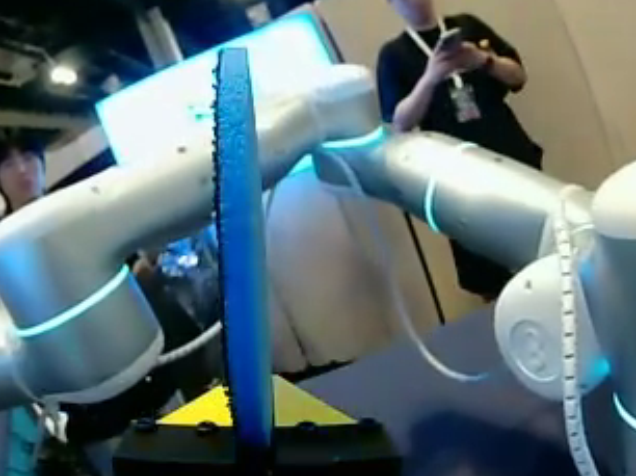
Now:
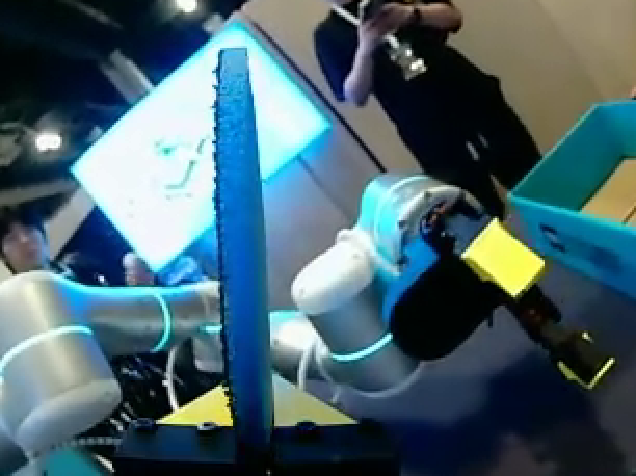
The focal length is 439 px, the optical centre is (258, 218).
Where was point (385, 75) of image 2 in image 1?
[438, 111]
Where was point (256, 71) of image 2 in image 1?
[307, 67]
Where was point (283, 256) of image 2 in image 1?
[283, 261]
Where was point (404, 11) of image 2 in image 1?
[478, 55]
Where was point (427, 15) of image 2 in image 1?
[497, 66]
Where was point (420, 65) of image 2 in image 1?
[476, 112]
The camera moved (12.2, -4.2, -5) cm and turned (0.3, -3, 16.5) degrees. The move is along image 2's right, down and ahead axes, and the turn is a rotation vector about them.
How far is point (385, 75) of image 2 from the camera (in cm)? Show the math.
Same point in image 1: (438, 111)
Lens distortion: too large to triangulate
Depth ≈ 149.4 cm
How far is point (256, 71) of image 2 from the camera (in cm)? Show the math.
Same point in image 1: (307, 67)
Lens distortion: too large to triangulate
Depth ≈ 188.8 cm
